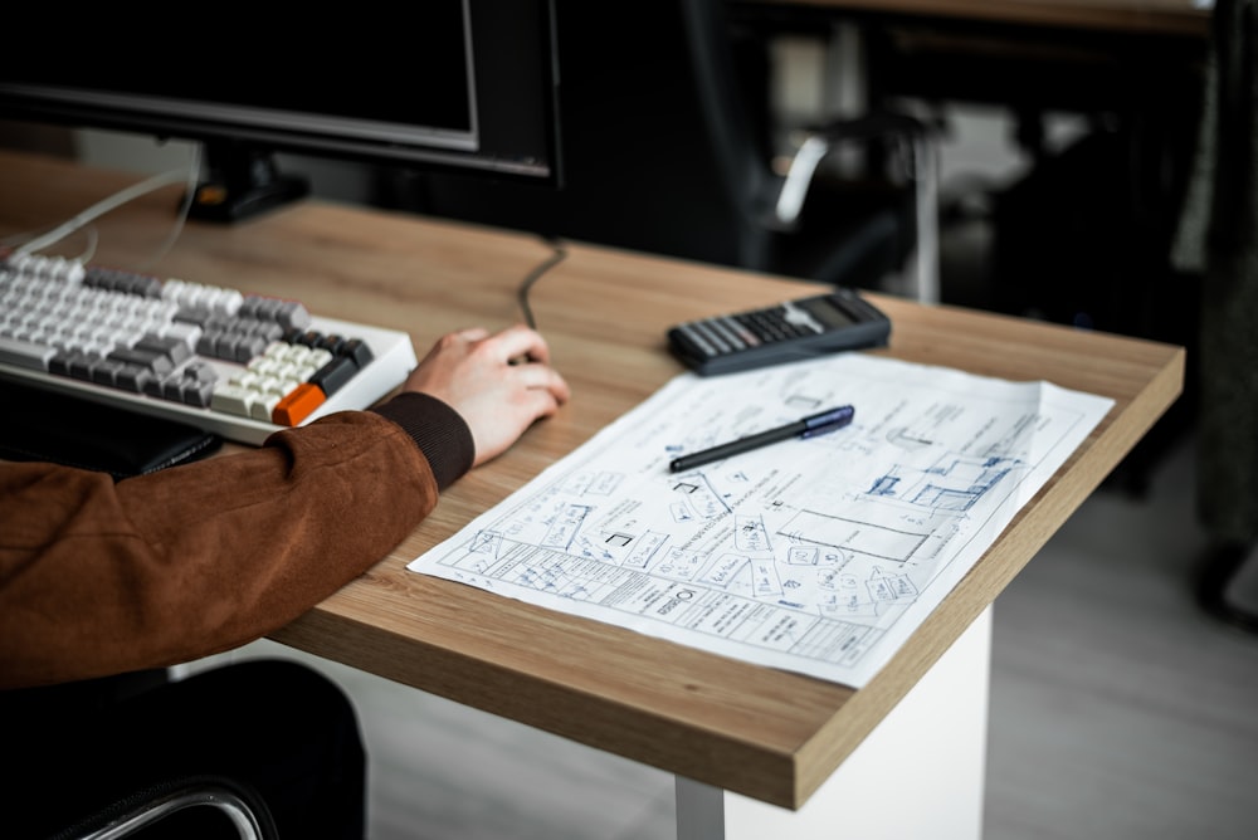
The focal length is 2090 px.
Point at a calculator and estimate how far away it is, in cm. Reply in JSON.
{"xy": [779, 333], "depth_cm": 152.3}
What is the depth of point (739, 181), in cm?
221.5
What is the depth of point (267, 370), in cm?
146.4
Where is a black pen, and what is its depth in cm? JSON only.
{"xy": [769, 438], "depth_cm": 139.2}
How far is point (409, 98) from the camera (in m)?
1.644
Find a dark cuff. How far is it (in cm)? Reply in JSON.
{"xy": [434, 433], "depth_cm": 135.9}
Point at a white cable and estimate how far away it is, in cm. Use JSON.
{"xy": [110, 206], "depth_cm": 197.3}
